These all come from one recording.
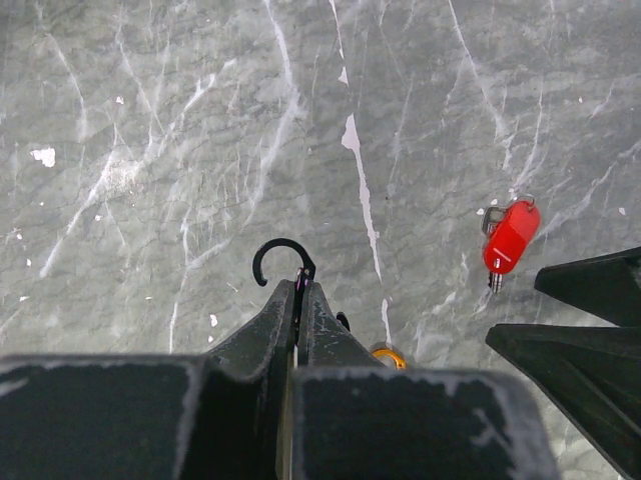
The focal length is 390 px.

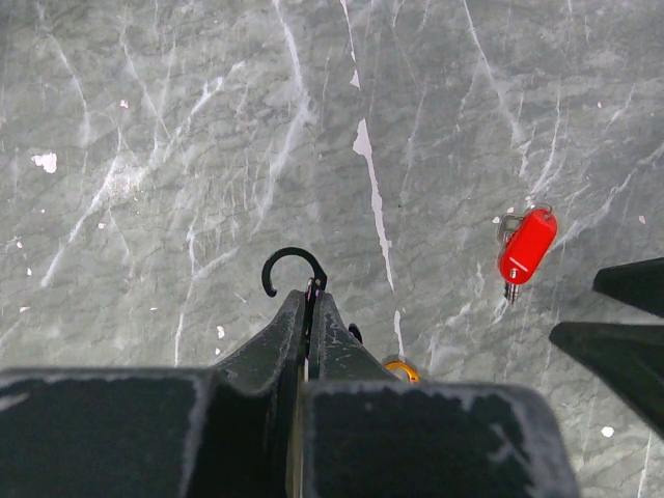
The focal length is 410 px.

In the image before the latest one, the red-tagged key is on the right.
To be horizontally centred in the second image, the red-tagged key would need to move left.
